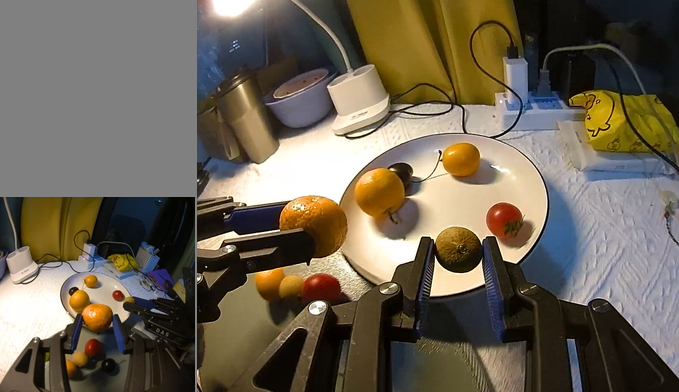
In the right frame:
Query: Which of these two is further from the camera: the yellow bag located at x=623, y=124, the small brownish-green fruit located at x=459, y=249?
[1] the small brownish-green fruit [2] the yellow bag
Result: 2
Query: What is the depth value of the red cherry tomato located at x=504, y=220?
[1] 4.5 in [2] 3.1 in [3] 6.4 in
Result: 3
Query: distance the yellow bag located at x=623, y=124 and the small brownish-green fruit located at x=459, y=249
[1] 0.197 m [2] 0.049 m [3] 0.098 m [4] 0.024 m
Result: 1
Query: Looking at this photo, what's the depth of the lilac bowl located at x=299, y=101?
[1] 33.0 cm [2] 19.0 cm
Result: 1
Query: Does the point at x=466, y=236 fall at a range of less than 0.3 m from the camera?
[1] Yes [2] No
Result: 1
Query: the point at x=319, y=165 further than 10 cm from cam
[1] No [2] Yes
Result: 2
